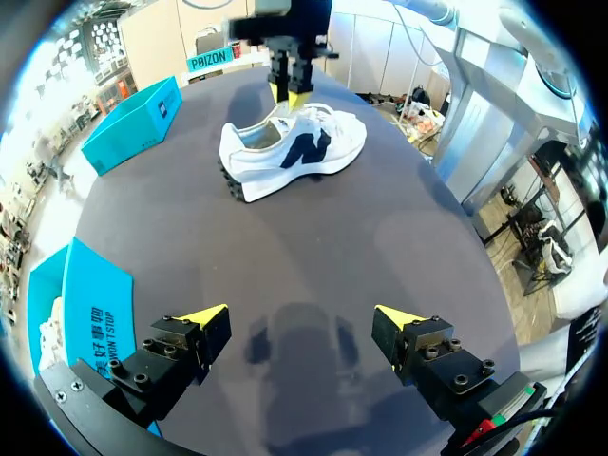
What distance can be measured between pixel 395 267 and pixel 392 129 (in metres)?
0.39

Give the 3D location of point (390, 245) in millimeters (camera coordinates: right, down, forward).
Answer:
(133, 20, 282)

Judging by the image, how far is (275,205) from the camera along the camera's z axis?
0.32 meters

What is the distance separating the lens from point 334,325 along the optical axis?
227 mm

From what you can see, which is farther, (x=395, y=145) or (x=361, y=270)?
(x=395, y=145)

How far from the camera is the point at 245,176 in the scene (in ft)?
0.93

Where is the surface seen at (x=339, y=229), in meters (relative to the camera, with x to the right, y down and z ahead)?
(0.055, -0.004, 0.295)

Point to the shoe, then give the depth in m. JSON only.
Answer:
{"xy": [294, 151], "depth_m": 0.286}

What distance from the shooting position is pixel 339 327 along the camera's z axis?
0.23m

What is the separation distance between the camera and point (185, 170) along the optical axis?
0.37 metres

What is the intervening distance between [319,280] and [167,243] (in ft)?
0.83

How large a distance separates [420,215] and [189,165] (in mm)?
474

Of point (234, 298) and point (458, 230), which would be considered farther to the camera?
point (458, 230)

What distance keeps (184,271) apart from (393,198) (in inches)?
14.31

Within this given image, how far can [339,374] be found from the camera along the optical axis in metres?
0.20

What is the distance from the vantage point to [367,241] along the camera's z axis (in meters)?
0.28

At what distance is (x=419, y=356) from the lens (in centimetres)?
5.6
